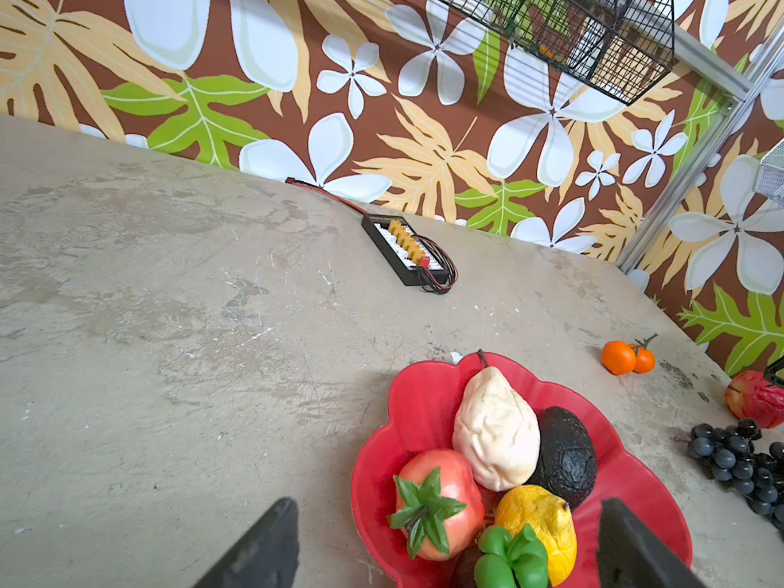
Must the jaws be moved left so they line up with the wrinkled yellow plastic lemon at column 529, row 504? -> No
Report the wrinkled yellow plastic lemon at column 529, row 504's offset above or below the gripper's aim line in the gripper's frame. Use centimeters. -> 14.1 centimeters down
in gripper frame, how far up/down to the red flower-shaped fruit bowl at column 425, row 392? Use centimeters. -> 11.0 centimeters down
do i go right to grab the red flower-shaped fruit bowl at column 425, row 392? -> No
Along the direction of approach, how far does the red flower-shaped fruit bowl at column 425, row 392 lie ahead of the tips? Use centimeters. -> Roughly 18.5 centimeters
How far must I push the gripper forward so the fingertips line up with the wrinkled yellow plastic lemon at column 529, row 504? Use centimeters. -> Roughly 11.3 centimeters
